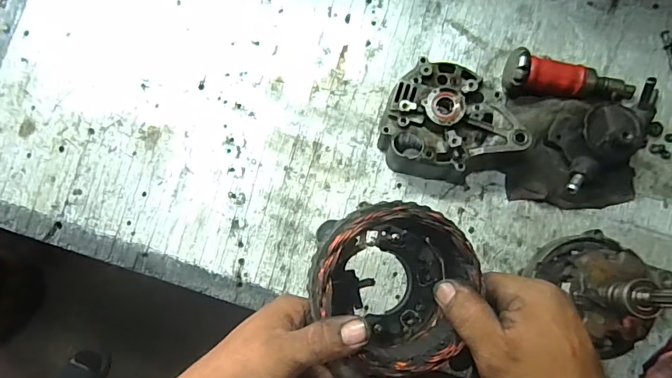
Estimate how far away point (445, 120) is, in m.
0.487
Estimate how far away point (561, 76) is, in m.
0.515
